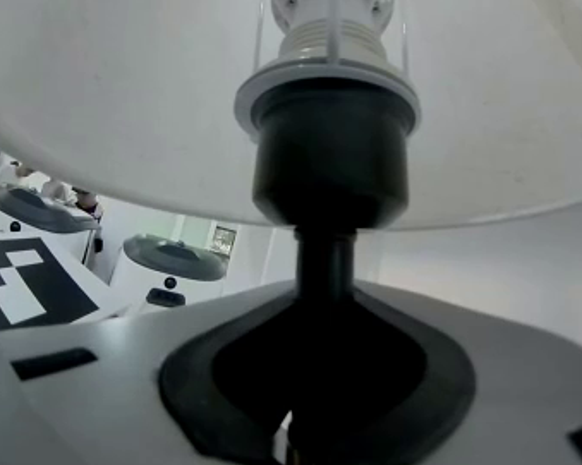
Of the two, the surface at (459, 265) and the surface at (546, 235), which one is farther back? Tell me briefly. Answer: Looks like the surface at (459, 265).
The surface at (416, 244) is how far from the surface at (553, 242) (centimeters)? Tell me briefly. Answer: Around 24.7 cm.
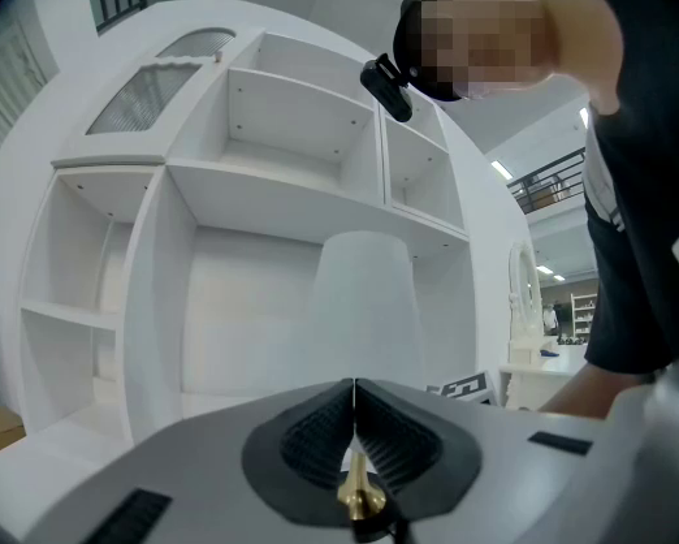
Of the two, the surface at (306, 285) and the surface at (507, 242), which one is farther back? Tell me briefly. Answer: Looks like the surface at (507, 242).
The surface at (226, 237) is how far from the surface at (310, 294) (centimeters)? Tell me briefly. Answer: Around 27.4 cm.
